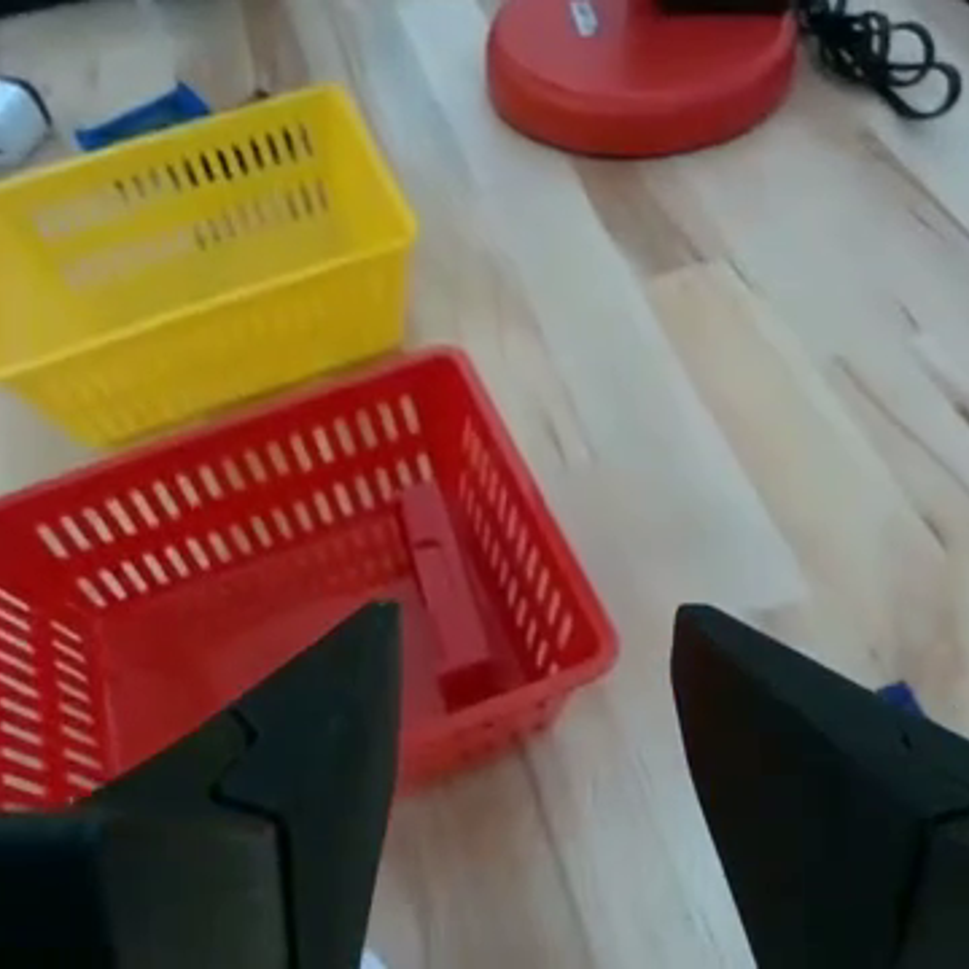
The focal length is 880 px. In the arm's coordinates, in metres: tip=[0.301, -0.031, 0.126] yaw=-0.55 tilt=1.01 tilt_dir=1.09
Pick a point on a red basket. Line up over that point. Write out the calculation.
Red basket: pixel (162, 569)
Where the gripper would land: (558, 901)
Offset right in the image: about -0.119 m
Offset up in the image: about 0.096 m
Image right, in the arm's axes = (cos(yaw), sin(yaw)) = (cos(-0.55), sin(-0.55)) = (0.853, -0.523)
Image up, in the arm's axes = (-sin(yaw), cos(yaw)) = (0.523, 0.853)
Move = offset right * image right + offset up * image up = -0.119 * (0.853, -0.523) + 0.096 * (0.523, 0.853) = (-0.051, 0.144) m
Goal = tip + move = (0.301, -0.031) + (-0.051, 0.144) = (0.250, 0.113) m
Length of the move = sqrt((-0.051)^2 + 0.144^2) = 0.153 m
Already lined up (within 0.02 m)? 0.153 >= 0.02, so no
